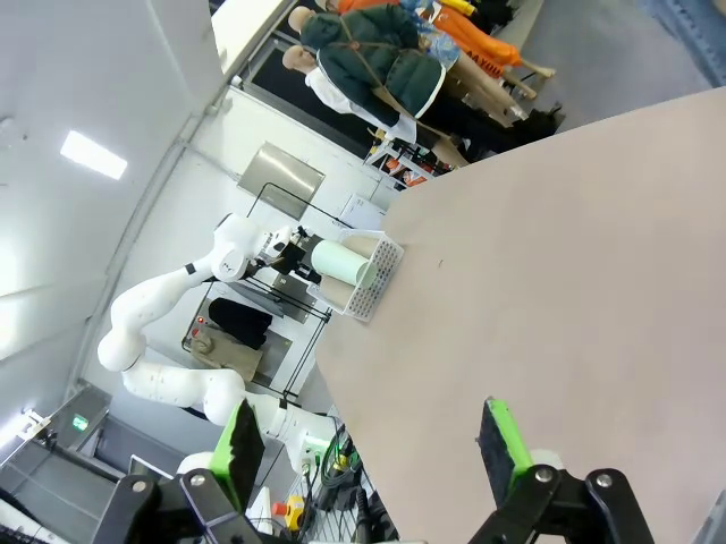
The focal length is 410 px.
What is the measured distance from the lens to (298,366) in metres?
4.30

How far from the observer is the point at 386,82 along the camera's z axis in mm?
1931

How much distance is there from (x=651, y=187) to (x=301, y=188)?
3.99 metres

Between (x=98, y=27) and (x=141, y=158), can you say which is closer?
(x=98, y=27)

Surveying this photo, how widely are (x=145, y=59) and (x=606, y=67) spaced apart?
2.86 meters

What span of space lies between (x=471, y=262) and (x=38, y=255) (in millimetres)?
2693

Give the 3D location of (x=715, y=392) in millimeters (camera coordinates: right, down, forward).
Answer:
(237, 74, 201)

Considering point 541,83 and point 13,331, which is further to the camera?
point 541,83

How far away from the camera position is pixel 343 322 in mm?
1127

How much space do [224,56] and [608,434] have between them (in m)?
4.25

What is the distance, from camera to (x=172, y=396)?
985mm

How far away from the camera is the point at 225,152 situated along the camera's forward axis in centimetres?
387.1

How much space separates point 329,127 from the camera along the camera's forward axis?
4.13 m

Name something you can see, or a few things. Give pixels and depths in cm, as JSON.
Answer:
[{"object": "mint cup", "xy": [337, 262], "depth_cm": 93.2}, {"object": "basket", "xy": [377, 286], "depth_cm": 92.3}]

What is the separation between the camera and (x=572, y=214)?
1.467ft

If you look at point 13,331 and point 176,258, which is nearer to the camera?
point 13,331

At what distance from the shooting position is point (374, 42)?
6.185 feet

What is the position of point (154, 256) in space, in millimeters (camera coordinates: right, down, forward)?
(-2146, -274, 3769)
